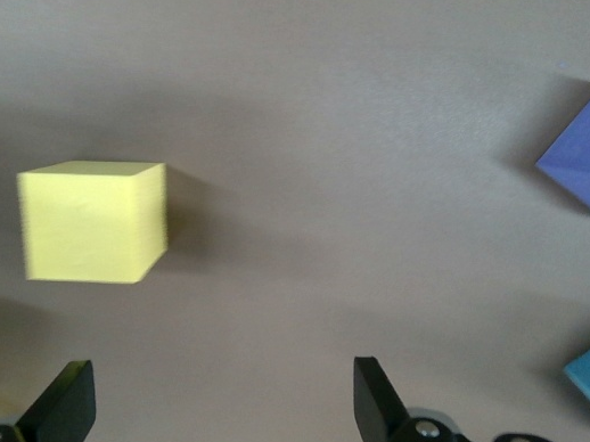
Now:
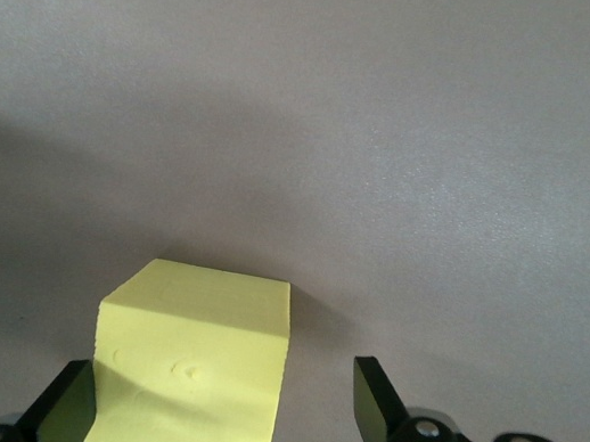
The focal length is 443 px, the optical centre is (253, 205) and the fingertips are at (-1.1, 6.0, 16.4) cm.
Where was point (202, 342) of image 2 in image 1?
[87, 186]
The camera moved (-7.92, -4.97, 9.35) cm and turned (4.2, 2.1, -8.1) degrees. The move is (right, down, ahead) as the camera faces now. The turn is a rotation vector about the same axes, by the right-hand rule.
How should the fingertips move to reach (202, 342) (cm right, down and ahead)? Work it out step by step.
In image 1: (87, 186)
Lens distortion: small
Without the rotation = (87, 186) rotated by (-4.2, -2.1, 8.1) degrees = (71, 194)
Parallax in y = 194 - 342 = -148 px
Pixels from centre = 194 - 205 = -11 px
Depth = (focal length * move down - pixels from centre * move ahead) / parallax = (443 * (-4.97) - (-11) * 9.35) / (-148) = (-2201.71 - (-102.85)) / (-148) = -2098.86 / (-148) = 14.2 cm
Right of the camera = (x - centre x) * depth / focal length = (202 - 253) * 14.2 / 443 = -1.6 cm
Down from the camera = (y - centre y) * depth / focal length = (342 - 205) * 14.2 / 443 = 4.4 cm
Offset = (right, down, depth) - fingertips = (-1.6, 4.4, 14.2) - (-1.1, 6.0, 16.4) = (-0.5, -1.6, -2.2) cm
If I closed now, would that point be between the fingertips? no
